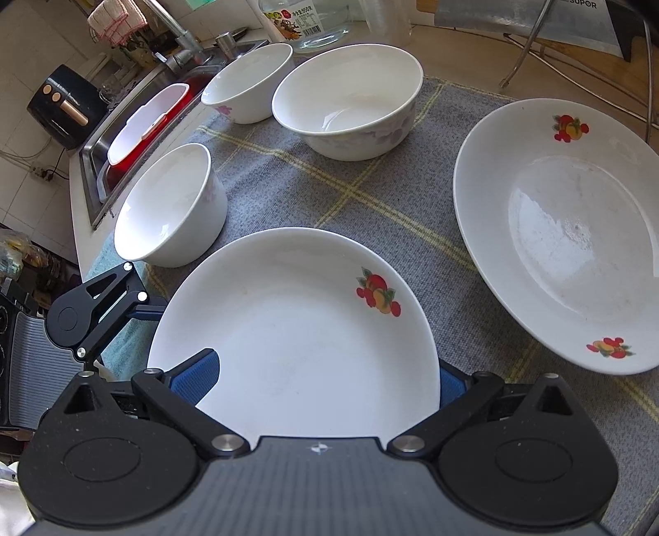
> does the camera sit more than 100 cm from point (185,48)
Nope
> does the camera sit more than 30 cm from point (383,413)
Nope
> does the camera sit more than 9 cm from point (549,114)
Yep
> does the camera sit more than 39 cm from point (437,144)
Nope
> does the camera sit more than 34 cm from point (443,255)
Nope
> does the camera sit more than 39 cm from point (149,222)
Nope
> Checking: how far is point (519,340) from my camera right now? (Unit: centimeters) Roughly is fine. Number only.
13
